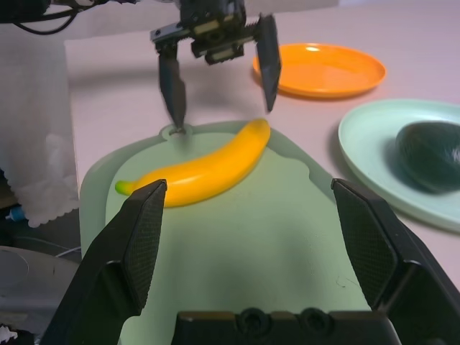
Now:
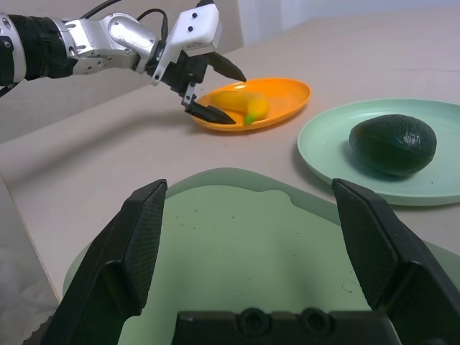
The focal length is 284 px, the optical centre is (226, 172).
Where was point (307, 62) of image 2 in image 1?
[397, 41]
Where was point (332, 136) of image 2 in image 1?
[381, 128]
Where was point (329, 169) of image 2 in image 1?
[362, 162]
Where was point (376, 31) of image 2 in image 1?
out of view
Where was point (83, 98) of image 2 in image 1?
[158, 19]
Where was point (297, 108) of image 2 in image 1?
[362, 89]
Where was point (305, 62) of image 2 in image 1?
[393, 41]
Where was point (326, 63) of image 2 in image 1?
[417, 48]
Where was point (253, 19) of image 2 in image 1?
out of view
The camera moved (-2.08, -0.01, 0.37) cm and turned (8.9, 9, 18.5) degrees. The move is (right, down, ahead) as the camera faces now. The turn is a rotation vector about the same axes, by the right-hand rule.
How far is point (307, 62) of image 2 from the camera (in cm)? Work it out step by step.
In image 1: (397, 41)
Lens distortion: small
Corrected for the turn = (397, 41) rotated by (-8.9, -9, -18.5) degrees = (297, 63)
Shift in x = 297 - 307 = -10 px
Pixels from centre = 297 - 226 = 71 px
Depth = (focal length · move right - pixels from centre · move ahead) / shift = (284 · (-2.08) - 71 · 0.37) / (-10) = (-590.72 - 26.27) / (-10) = -616.99 / (-10) = 61.7 cm
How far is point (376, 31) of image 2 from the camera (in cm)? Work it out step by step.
In image 1: out of view, so can't triangulate
Depth by eye ≈ 68.9 cm
